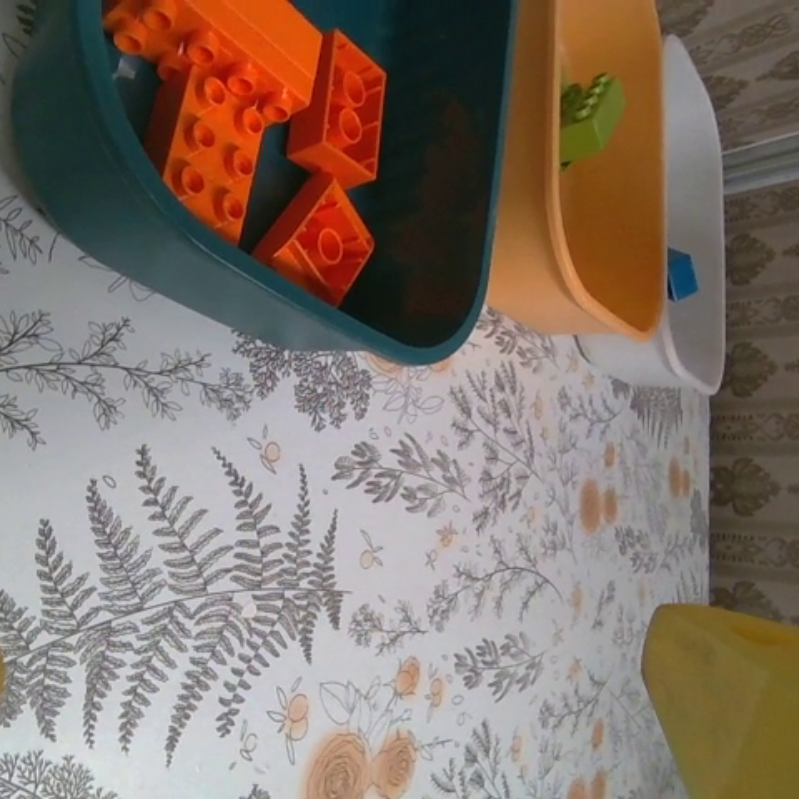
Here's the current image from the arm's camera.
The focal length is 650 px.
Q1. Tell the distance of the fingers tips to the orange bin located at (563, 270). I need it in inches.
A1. 9.8in

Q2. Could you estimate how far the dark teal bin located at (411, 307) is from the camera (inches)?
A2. 9.7in

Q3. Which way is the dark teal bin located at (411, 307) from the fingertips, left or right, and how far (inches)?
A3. right by 1.4in

